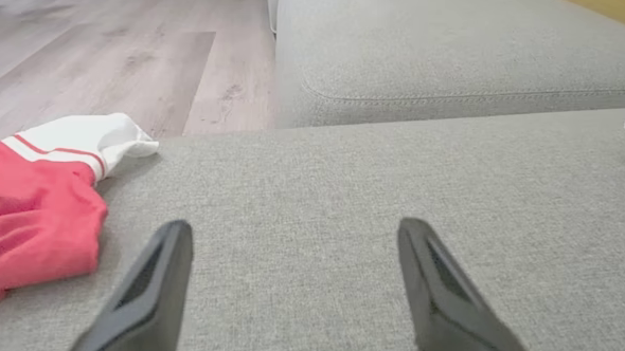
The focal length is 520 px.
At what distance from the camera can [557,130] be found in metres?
0.392

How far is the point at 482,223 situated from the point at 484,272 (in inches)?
1.57

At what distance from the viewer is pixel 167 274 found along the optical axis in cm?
8.5

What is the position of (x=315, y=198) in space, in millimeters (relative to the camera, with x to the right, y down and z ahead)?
(2, 14, 301)

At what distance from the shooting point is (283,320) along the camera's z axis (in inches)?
8.51

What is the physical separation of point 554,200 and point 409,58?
15.52 inches

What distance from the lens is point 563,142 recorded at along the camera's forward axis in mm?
369

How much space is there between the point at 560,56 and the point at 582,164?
1.238 feet

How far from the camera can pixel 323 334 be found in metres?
0.209

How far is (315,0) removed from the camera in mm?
1022

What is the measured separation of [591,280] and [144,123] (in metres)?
1.344

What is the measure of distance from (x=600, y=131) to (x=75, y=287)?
0.367 meters

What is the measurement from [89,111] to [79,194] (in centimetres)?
134.7

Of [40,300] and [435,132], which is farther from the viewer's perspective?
[435,132]

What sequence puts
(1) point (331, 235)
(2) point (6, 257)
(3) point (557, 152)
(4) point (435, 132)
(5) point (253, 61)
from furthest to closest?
(5) point (253, 61), (4) point (435, 132), (3) point (557, 152), (1) point (331, 235), (2) point (6, 257)

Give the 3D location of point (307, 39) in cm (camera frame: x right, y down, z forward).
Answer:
(-0.7, -20.7, 79.6)

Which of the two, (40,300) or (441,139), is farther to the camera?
(441,139)

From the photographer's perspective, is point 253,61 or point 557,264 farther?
point 253,61

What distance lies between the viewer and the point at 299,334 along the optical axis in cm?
20.9

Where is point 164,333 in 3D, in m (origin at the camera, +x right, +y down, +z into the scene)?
(-0.023, 0.025, 0.080)

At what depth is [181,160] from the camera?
1.202 feet

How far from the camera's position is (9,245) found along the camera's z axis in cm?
22.8

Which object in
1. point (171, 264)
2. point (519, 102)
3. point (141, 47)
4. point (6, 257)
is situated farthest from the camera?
point (141, 47)
